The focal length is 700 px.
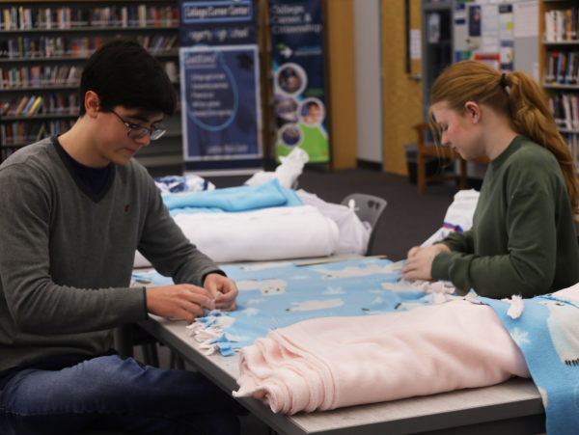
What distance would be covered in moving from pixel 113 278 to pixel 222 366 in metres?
0.53

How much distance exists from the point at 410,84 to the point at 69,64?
14.3 ft

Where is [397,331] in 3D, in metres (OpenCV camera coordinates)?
(0.18, 0.19, 1.14)

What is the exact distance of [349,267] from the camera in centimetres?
213

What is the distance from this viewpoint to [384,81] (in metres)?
8.34

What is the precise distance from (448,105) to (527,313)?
703 millimetres

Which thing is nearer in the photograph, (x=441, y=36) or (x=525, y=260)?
(x=525, y=260)

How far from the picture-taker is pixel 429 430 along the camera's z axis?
102 cm

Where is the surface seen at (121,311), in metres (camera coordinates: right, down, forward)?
(-0.36, 0.20, 1.48)

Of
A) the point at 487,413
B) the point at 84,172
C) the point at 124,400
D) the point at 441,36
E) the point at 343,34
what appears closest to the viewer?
the point at 487,413

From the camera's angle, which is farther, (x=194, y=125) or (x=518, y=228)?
(x=194, y=125)

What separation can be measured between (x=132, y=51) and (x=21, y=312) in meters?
0.60

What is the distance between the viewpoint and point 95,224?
1.62 metres

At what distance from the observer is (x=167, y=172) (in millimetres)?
8961

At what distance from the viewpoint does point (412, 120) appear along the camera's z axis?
309 inches

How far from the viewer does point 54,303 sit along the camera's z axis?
1.43m

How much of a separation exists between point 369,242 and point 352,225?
12 cm

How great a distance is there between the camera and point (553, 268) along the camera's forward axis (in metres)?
1.56

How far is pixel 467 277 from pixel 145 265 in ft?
3.61

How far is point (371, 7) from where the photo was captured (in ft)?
27.5

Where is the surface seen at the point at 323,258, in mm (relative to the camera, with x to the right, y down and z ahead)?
(115, 139, 2334)

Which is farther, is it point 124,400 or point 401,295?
point 401,295

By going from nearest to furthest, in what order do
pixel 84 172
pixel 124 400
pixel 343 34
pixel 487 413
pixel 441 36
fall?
pixel 487 413
pixel 124 400
pixel 84 172
pixel 441 36
pixel 343 34
